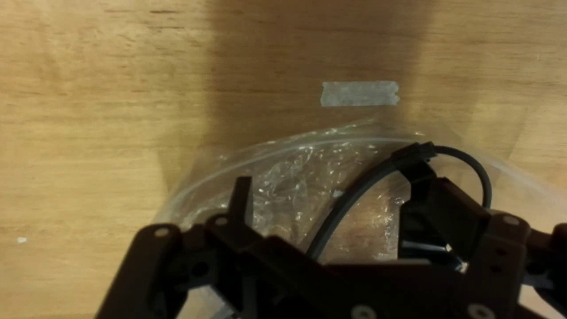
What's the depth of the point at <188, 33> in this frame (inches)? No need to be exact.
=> 6 in
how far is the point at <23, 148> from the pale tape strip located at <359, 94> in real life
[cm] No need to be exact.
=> 18 cm
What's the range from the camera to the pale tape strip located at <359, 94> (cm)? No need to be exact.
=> 17 cm
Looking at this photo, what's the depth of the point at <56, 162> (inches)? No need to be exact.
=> 7 in
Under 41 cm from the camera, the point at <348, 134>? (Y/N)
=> Y
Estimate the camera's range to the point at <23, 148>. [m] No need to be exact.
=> 0.17 m
